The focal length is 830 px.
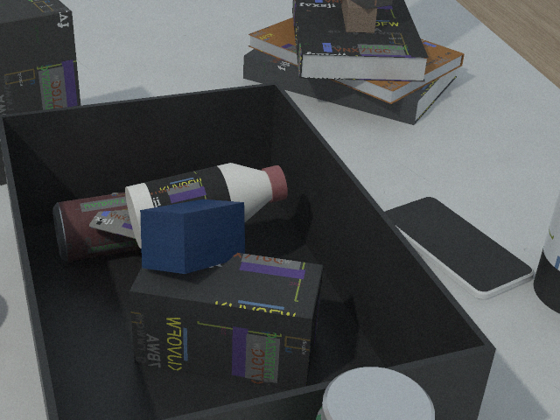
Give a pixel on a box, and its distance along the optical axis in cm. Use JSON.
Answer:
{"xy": [358, 17], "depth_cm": 100.1}

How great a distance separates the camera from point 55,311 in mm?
681

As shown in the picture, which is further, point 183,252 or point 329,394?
point 183,252

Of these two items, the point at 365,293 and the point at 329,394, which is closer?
the point at 329,394

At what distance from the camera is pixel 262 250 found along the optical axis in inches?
30.09

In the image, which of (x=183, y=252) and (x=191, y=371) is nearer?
(x=183, y=252)

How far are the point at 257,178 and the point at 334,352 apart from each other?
0.154 metres

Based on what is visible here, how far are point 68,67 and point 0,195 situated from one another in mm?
145

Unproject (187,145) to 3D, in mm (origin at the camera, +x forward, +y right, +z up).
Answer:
(790, -88, 61)

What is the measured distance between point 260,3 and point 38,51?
581 mm

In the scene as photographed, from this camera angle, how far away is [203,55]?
112.9 cm

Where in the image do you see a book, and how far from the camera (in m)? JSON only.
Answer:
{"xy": [357, 50], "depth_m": 0.967}

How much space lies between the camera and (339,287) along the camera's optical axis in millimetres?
711

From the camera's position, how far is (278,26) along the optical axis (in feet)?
3.603

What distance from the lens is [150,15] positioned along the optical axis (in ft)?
4.076

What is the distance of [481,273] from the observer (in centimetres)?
74.4

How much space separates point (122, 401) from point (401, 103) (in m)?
0.529

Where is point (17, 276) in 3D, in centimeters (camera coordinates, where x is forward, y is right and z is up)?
(72.1, -23.0, -5.8)

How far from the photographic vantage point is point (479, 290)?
724mm
